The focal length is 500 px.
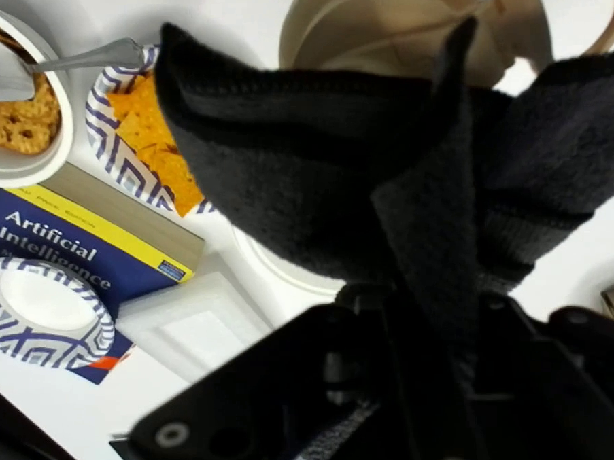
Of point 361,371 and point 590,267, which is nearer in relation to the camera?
point 361,371

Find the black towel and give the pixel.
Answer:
(323, 179)

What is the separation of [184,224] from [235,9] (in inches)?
8.62

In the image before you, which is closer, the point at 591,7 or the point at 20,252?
the point at 591,7

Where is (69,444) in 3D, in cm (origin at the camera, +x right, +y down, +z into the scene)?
(-37.3, 33.8, 80.1)

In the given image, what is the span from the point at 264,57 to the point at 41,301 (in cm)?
34.7

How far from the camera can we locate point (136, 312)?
504 mm

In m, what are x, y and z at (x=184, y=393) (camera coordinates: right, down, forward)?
(-0.023, 0.031, 0.095)

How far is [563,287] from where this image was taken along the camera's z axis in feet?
1.75

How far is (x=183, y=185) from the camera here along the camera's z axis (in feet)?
1.47

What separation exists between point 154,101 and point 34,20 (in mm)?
112

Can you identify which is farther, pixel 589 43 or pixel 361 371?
pixel 589 43

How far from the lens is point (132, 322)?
0.50 meters

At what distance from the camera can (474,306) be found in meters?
0.11

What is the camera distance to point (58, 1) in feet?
1.30

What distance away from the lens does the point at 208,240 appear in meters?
0.53

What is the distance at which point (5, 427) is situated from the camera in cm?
136.9

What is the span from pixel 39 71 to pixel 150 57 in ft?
0.26
